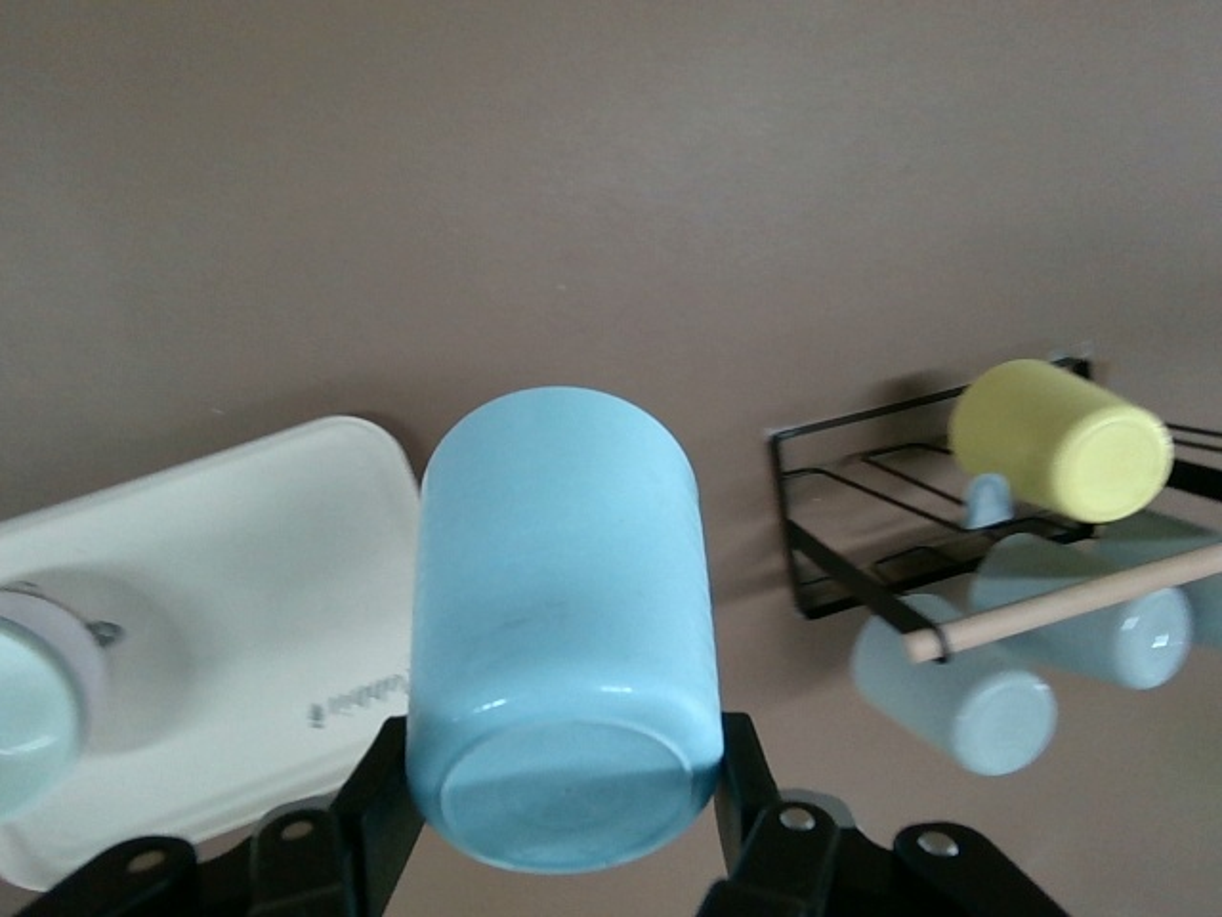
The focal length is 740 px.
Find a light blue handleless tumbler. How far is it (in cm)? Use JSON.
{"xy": [566, 707], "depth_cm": 11.5}
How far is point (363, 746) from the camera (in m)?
0.470
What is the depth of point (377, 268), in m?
0.409
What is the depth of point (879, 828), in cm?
56.9
